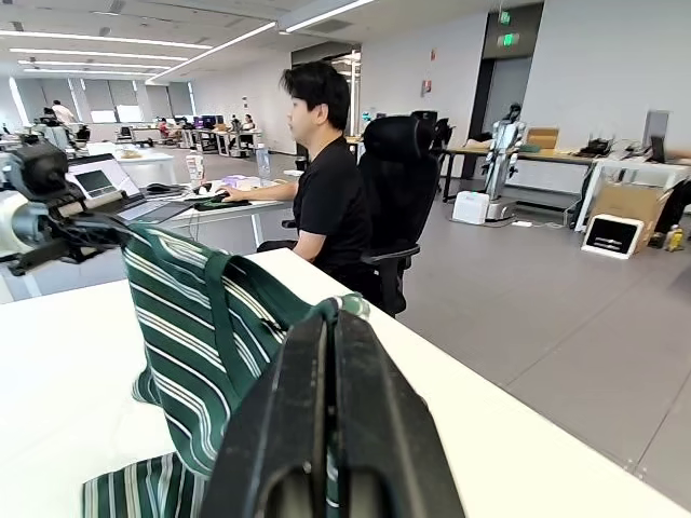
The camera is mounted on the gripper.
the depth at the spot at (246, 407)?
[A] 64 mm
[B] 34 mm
[A]
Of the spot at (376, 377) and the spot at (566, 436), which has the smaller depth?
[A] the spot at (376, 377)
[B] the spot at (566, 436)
[A]
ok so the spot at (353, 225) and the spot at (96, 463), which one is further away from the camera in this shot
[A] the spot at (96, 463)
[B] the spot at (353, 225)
[B]
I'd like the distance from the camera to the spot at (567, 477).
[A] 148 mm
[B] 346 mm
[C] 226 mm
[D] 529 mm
[B]
